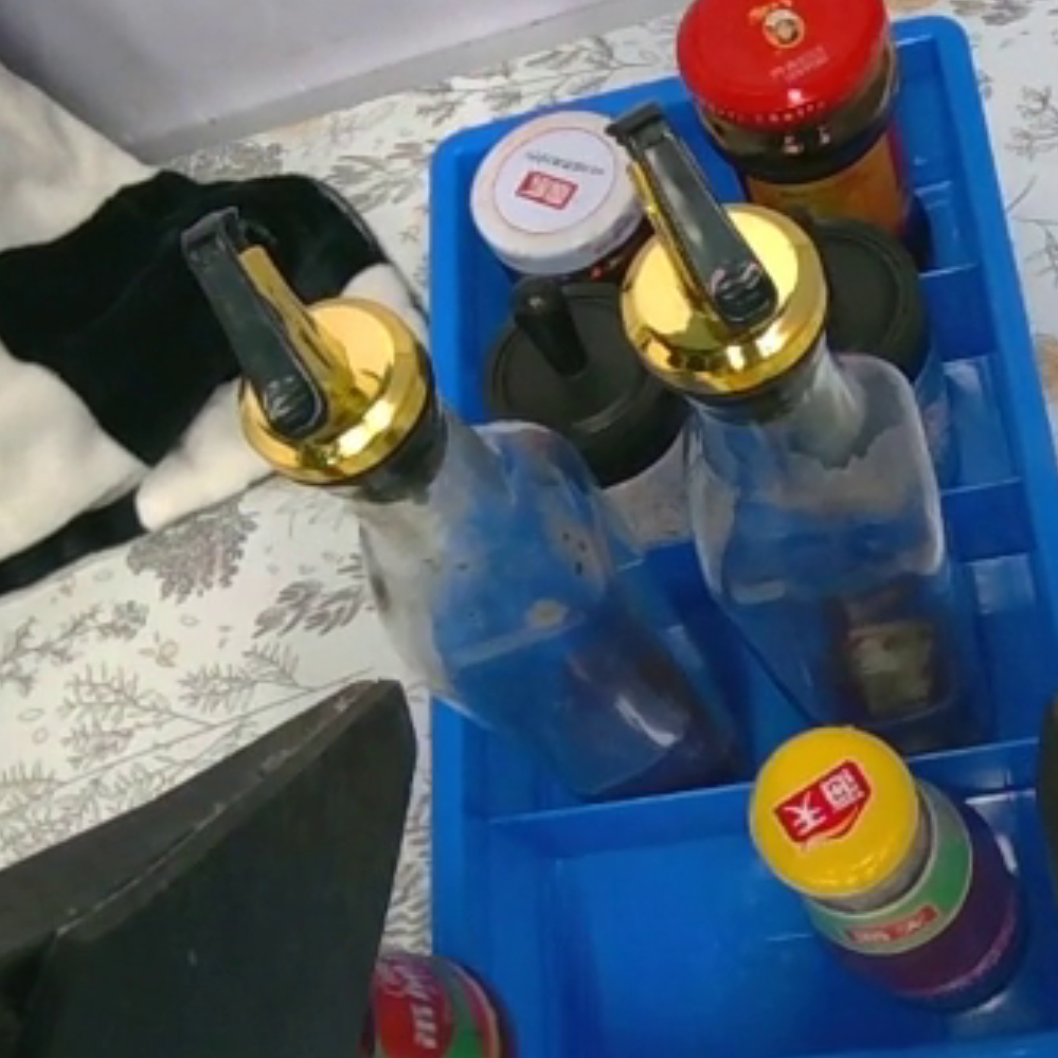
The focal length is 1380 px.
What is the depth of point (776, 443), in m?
0.256
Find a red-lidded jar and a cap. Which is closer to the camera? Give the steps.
Red-lidded jar: at (783, 39), depth ≈ 41.7 cm
Cap: at (837, 818), depth ≈ 26.5 cm
Depths: 26.5 < 41.7
Closer: cap
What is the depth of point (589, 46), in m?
0.628
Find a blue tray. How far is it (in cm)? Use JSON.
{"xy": [697, 1024], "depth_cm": 44.0}
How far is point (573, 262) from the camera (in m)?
0.459
